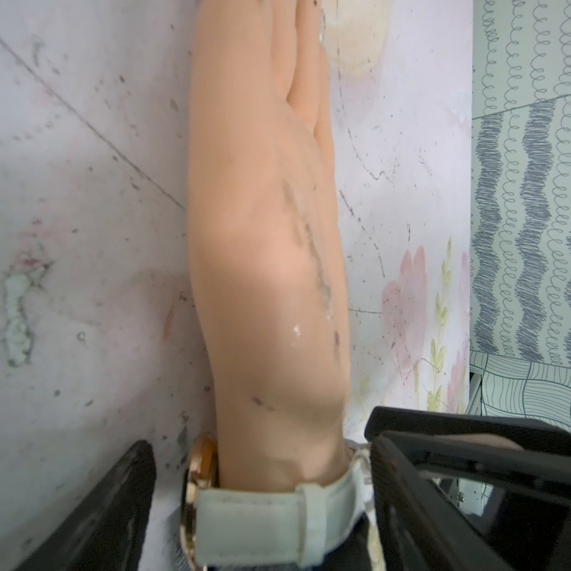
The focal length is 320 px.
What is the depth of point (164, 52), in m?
0.087
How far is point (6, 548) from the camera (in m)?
0.068
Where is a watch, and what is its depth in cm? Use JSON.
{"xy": [307, 536], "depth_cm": 7.6}
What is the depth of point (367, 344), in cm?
18.9
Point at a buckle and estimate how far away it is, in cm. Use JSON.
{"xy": [202, 455], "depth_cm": 8.9}
